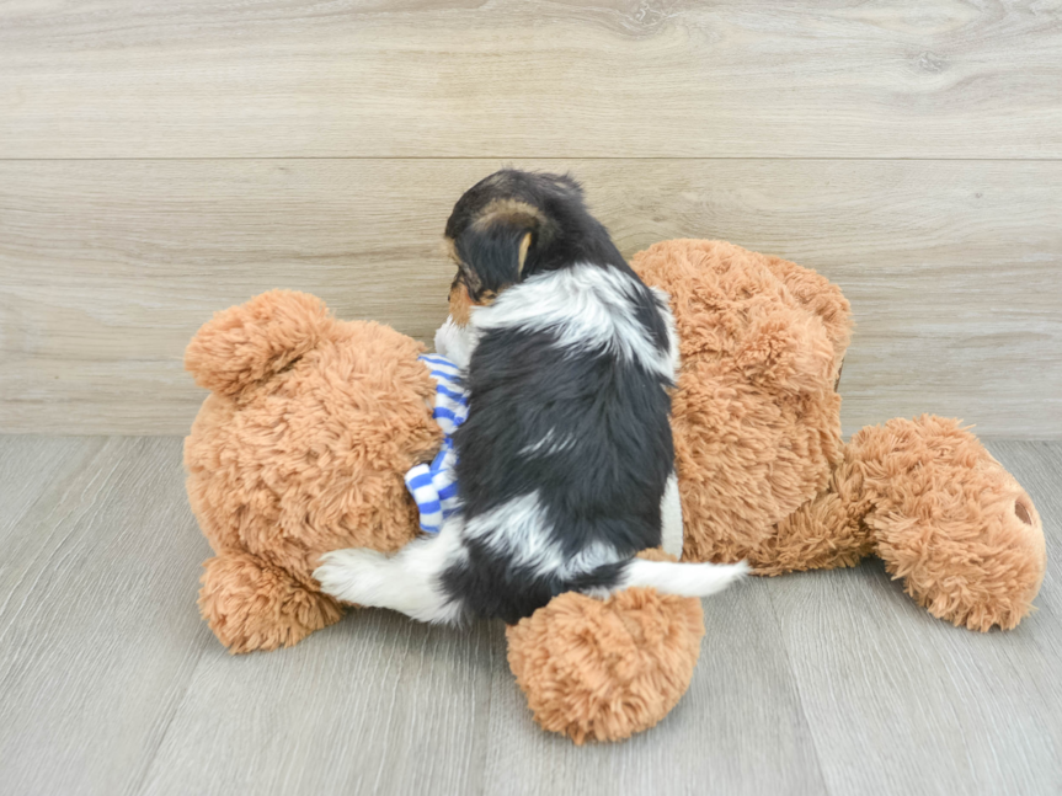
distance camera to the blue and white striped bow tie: 49cm
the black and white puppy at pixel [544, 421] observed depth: 46cm
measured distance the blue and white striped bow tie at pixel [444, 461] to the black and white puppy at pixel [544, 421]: 6cm
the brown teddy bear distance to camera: 53cm
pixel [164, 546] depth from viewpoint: 60cm
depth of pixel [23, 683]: 50cm
